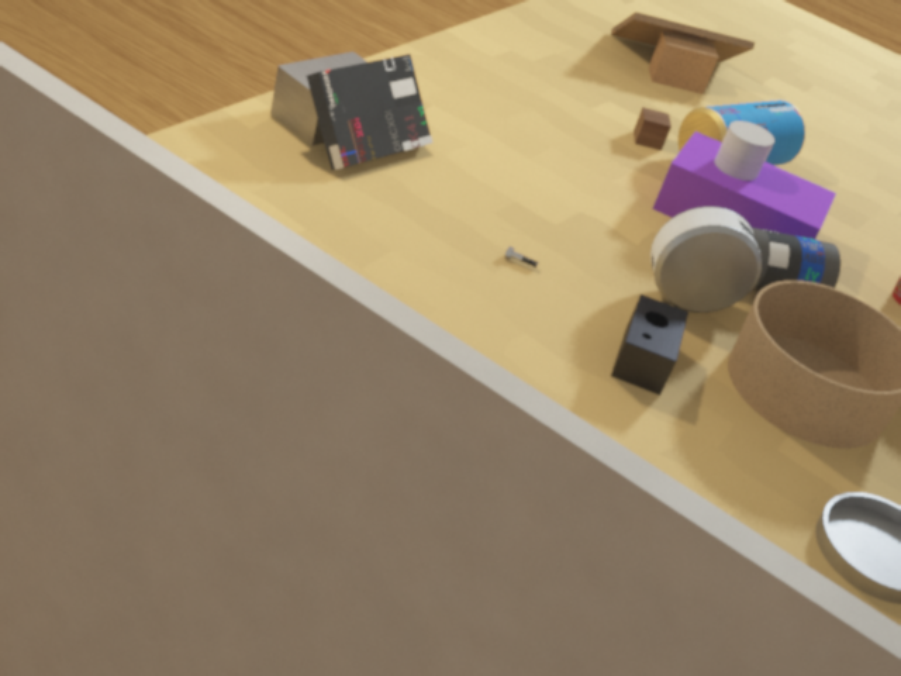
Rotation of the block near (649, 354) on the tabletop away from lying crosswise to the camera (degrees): 72
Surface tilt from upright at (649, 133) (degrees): 0
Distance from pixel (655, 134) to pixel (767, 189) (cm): 15.6
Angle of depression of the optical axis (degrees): 37
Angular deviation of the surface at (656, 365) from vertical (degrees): 0
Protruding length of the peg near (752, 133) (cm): 3.7
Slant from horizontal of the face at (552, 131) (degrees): 0
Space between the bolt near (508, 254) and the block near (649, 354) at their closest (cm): 8.9
